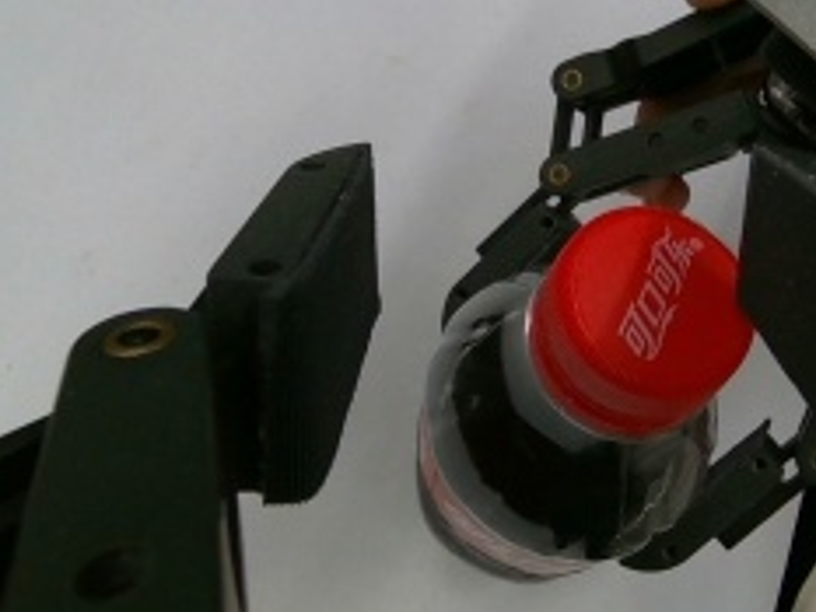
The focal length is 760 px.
Estimate the red cap's real width, not how big it looks in the image. [centimetres] Round it. Format: JSON
Answer: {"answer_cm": 4}
Determine the distance from the red cap at (642, 330) to the bottle at (590, 354). [centimetres] Round it. Format: JSON
Answer: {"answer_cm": 1}
